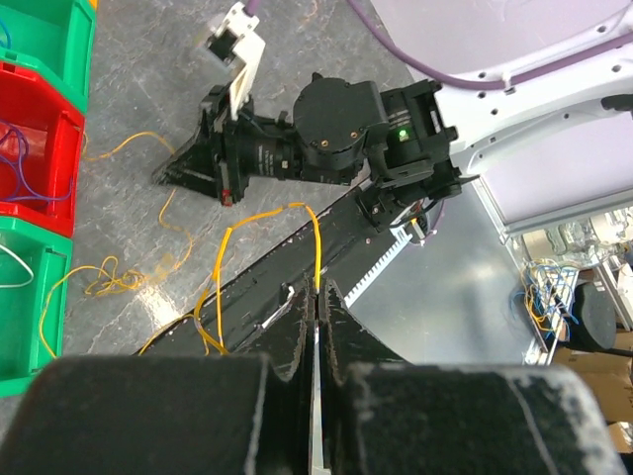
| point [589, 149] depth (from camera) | 72.6 cm |
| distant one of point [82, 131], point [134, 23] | Point [134, 23] |
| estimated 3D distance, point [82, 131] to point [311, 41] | 41.3 cm |
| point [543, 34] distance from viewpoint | 68.0 cm |
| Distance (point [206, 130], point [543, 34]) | 65.5 cm |
